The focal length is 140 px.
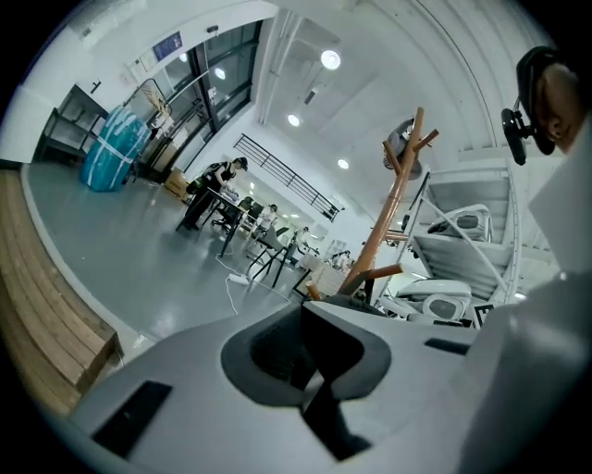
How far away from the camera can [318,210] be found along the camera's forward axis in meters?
6.410

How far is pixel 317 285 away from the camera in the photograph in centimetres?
188.0

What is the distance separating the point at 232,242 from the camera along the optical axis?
2.984 metres

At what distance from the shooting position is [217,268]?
4.779 feet

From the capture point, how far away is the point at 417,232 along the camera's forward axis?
2.202 ft

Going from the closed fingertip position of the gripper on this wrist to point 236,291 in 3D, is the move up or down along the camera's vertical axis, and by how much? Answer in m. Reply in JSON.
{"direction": "down", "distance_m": 0.529}

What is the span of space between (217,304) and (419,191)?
165.1cm

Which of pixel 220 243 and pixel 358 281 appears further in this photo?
pixel 220 243

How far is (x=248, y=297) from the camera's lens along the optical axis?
1.306 m

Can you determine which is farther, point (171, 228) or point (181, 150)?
point (181, 150)

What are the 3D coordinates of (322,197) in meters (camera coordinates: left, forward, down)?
(-1.144, 6.399, -1.681)

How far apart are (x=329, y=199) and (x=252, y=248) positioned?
4688 mm

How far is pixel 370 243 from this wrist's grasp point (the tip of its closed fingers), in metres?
0.230

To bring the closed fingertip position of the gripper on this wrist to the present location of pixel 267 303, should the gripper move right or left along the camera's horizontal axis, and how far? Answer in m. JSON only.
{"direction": "left", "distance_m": 0.347}

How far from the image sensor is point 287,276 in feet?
10.189

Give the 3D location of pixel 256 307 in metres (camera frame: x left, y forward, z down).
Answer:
(0.400, 1.224, 0.723)

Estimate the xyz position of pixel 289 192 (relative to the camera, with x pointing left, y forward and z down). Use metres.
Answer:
(0.354, 5.933, -1.800)

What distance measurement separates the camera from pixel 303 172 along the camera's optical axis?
19.563ft

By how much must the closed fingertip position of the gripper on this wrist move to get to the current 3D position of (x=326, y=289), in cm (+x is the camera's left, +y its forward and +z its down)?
(-41.9, 184.4, 77.8)

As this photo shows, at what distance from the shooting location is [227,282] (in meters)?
1.299

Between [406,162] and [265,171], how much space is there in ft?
19.603

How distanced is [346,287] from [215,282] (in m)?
1.313

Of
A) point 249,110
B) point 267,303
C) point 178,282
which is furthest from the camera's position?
point 249,110

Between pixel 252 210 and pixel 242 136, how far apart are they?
3497mm

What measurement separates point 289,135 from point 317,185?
2579mm

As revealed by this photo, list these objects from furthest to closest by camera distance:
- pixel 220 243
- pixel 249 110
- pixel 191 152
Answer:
pixel 249 110 → pixel 191 152 → pixel 220 243

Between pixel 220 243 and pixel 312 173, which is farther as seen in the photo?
pixel 312 173
